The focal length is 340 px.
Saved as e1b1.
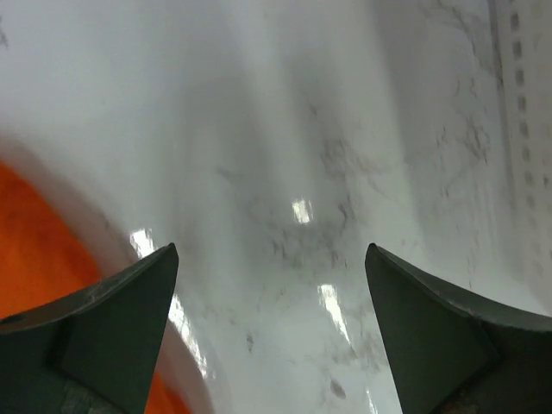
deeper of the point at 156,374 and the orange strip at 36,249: The point at 156,374
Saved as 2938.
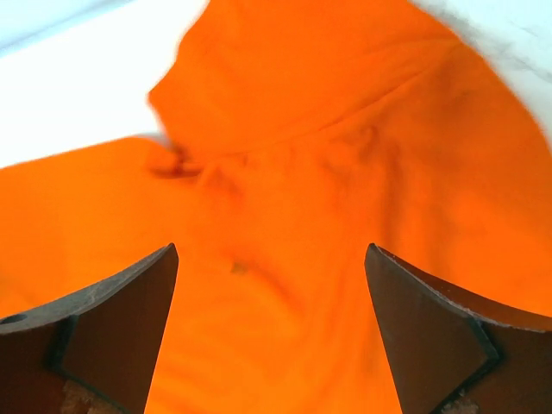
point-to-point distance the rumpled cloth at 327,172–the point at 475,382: 163 mm
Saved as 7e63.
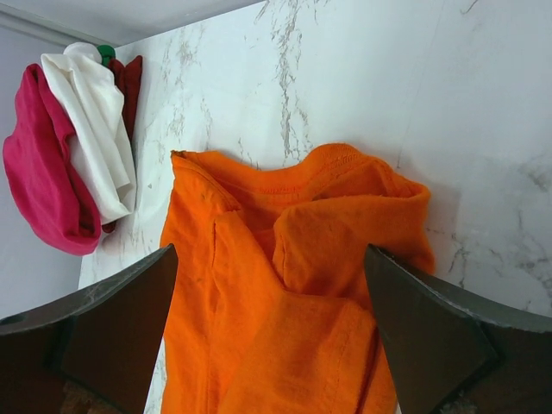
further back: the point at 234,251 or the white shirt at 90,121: The white shirt at 90,121
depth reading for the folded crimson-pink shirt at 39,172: 408 mm
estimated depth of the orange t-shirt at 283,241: 160 mm
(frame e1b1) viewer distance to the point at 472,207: 167 mm
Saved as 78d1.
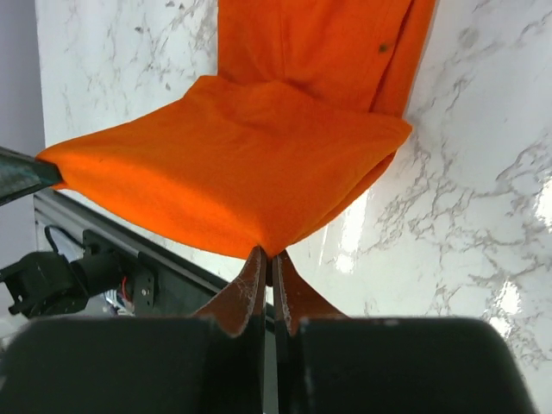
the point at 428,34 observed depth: 246 mm
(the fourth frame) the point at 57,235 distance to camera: 669 mm
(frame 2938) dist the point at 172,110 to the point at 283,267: 151 mm
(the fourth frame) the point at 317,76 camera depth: 291 mm
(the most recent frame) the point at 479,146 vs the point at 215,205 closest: The point at 215,205
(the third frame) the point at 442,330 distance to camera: 83 mm
